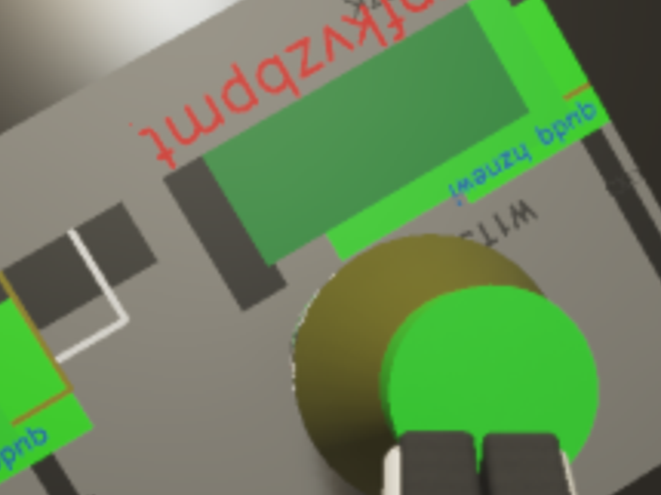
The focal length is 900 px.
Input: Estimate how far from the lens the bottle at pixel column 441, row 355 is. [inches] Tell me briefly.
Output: Roughly 4.9 in from the viewpoint.
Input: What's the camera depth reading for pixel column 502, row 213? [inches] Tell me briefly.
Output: Roughly 12.1 in from the viewpoint.
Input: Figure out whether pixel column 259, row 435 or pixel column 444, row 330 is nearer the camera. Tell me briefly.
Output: Going with pixel column 444, row 330.
